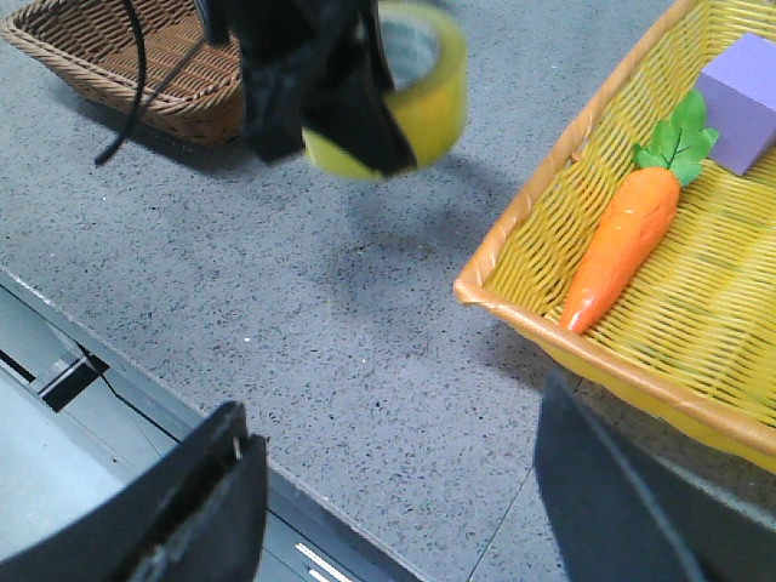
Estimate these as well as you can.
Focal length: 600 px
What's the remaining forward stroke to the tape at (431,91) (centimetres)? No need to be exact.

22 centimetres

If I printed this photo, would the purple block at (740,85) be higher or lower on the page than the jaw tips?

higher

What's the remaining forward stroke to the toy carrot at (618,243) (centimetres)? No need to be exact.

24 centimetres

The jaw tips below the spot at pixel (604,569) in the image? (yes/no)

no

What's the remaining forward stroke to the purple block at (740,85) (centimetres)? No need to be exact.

31 centimetres

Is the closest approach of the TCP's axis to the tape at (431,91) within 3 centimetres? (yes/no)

no

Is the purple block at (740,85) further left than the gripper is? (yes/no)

no

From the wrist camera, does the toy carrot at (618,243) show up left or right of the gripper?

right

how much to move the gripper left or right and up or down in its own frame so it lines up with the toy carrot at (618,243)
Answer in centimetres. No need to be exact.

13 centimetres to the right, then 3 centimetres down

